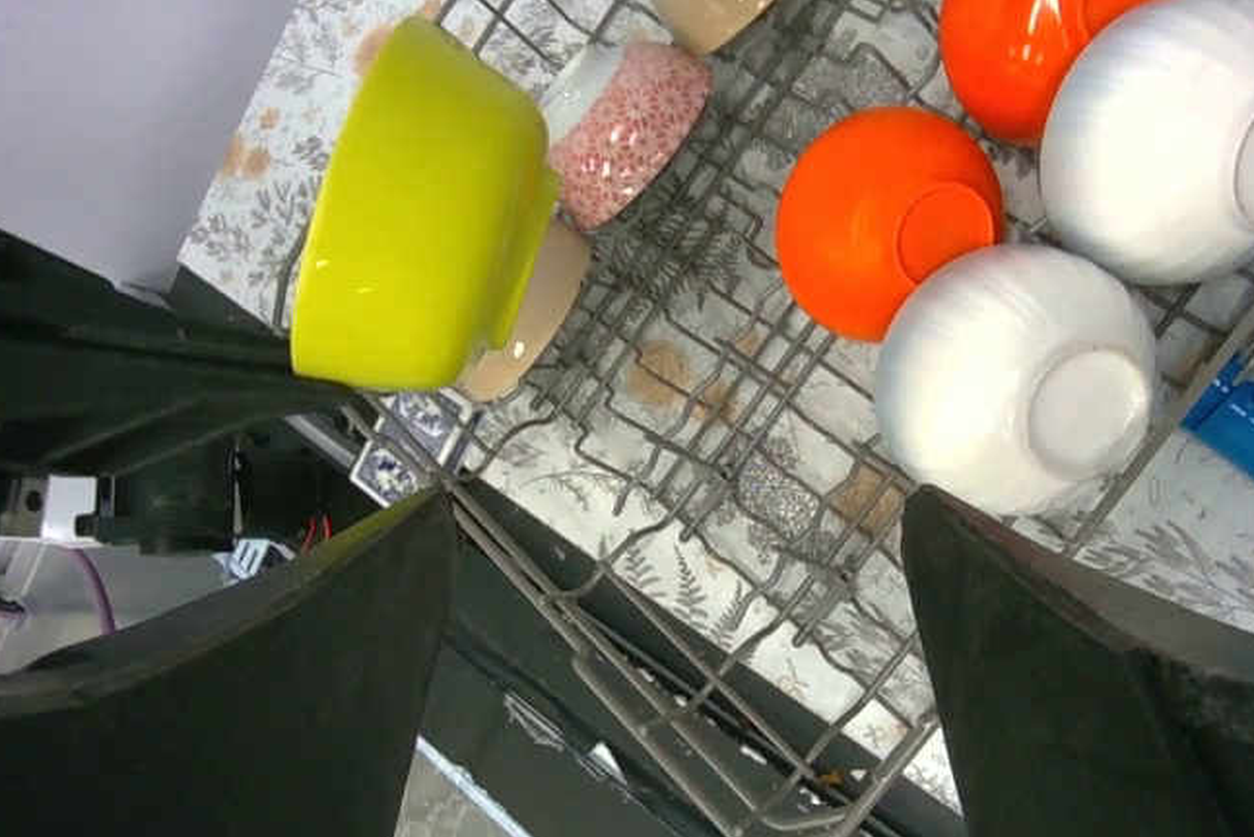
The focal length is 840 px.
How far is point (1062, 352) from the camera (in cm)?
30.8
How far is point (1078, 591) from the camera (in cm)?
9.2
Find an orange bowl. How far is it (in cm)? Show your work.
Position in the image: (893, 202)
Endpoints: (788, 288), (969, 137)
Size in pixels = √((969 − 788)² + (288 − 137)²) = 236 px
True size ≈ 10.3 cm
Distance = focal length × true size / size in pixels = 840 × 10.3 / 236 = 36.7 cm
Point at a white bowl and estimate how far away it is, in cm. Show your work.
Position in the image: (1014, 377)
Endpoints: (876, 379), (1154, 379)
Size in pixels = 1154 − 876 = 278 px
True size ≈ 10.3 cm
Distance = focal length × true size / size in pixels = 840 × 10.3 / 278 = 31.1 cm
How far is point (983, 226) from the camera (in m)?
0.360
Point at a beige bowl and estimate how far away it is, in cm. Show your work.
Position in the image: (538, 327)
Endpoints: (482, 401), (578, 234)
Size in pixels = √((578 − 482)² + (401 − 234)²) = 193 px
True size ≈ 10.5 cm
Distance = focal length × true size / size in pixels = 840 × 10.5 / 193 = 45.7 cm
